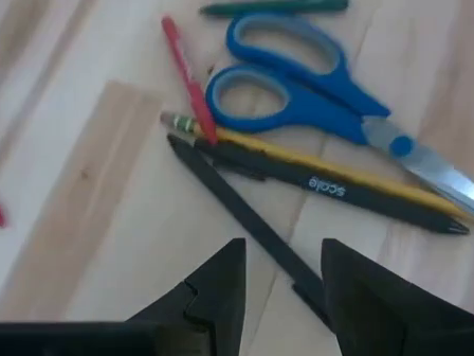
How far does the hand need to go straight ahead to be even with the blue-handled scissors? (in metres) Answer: 0.092 m
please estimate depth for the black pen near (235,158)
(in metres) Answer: 0.183 m
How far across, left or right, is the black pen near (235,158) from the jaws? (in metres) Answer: left by 0.020 m
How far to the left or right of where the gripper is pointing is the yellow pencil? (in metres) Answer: left by 0.050 m
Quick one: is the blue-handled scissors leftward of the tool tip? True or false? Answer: false
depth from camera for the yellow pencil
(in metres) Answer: 0.191 m
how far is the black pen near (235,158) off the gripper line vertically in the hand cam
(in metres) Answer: up by 0.009 m
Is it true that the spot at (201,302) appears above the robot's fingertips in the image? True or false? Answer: false
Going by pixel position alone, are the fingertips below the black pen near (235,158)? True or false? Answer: true
